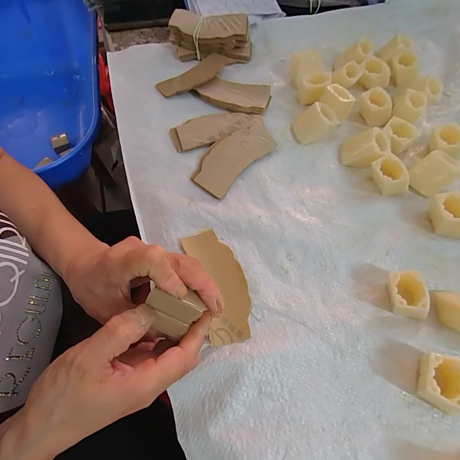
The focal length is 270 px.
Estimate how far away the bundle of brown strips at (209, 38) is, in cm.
41.3
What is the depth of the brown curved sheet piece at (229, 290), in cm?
27.2
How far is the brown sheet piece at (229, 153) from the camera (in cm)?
33.6
